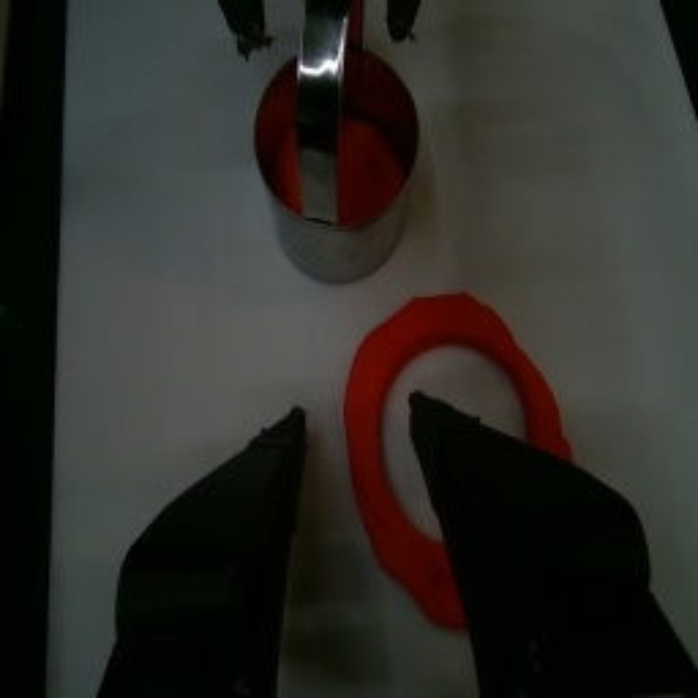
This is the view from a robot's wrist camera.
### Now find how far the spot at (385, 593) is from the spot at (88, 388). I need it in inches. Leave out the unit.
4.7

### What is the distance between the camera and the spot at (249, 208)? I need it in inches. Leave out the unit.
6.7

### need distance the board at (164, 328) to the handle at (323, 124)
I need it in inches. Leave out the unit.
3.5

### What's the extra depth of the board at (164, 328) beyond the handle at (323, 124)? I need it in inches. Leave out the unit.
2.0

### quick q: the spot at (666, 366) under 8 inches from the cam? (yes/no)
Yes

### Give the depth of the spot at (459, 104) relative to the camera. I need it in inches. Leave out the unit.
7.0

### Farther one, the spot at (385, 593) or the spot at (445, 94)?
spot at (445, 94)

